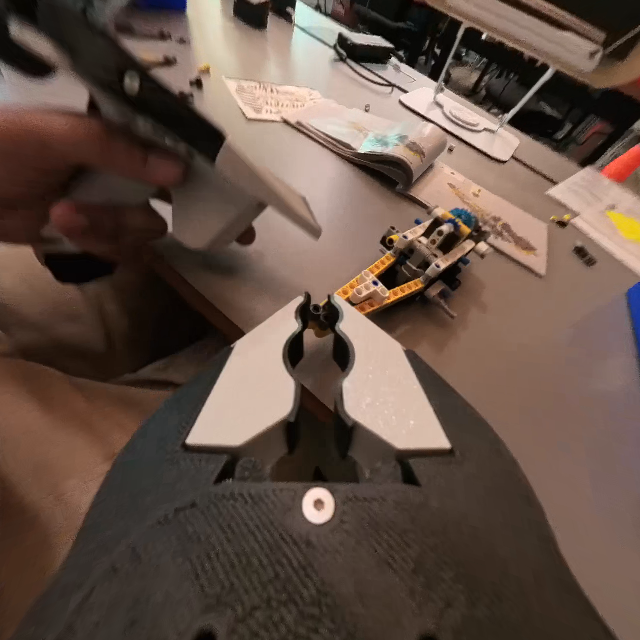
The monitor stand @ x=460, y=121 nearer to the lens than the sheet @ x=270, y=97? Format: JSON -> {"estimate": false}
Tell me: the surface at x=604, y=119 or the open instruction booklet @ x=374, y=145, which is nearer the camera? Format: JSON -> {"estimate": "open instruction booklet @ x=374, y=145"}
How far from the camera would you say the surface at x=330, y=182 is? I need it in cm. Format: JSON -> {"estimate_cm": 29.7}
